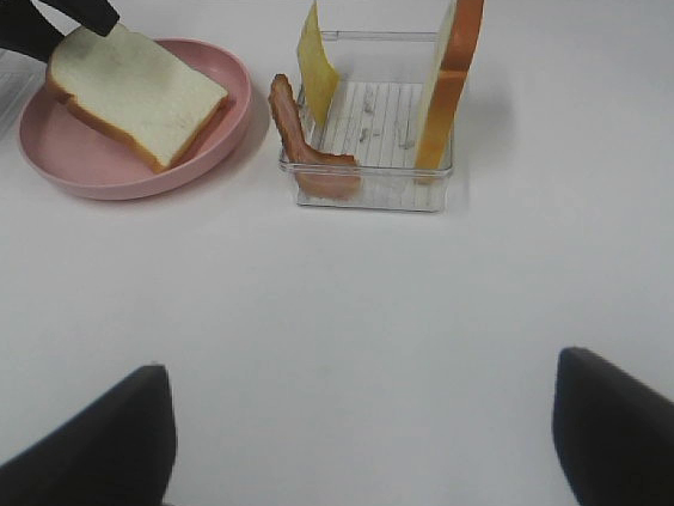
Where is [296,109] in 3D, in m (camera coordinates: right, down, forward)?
(-0.031, -0.111, 0.461)

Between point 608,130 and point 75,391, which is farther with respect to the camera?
point 608,130

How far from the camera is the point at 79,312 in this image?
439 mm

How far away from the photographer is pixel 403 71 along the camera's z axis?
0.58 metres

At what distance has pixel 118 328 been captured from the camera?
427mm

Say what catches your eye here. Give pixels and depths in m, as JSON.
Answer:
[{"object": "table", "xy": [366, 288], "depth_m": 0.433}]

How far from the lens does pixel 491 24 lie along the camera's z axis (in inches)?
25.20

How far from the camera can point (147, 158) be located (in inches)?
20.03

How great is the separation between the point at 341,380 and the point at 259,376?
5.4cm

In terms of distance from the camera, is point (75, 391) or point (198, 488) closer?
point (198, 488)

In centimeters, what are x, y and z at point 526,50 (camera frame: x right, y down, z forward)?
(19.3, -20.6, 60.4)

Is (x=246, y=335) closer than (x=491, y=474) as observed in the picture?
No

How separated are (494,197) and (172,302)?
0.26 m

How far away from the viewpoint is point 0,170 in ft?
1.78

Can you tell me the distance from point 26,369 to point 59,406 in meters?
0.04

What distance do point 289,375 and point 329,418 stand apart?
0.04 metres

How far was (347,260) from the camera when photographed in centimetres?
45.1

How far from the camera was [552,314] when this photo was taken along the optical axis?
408 mm
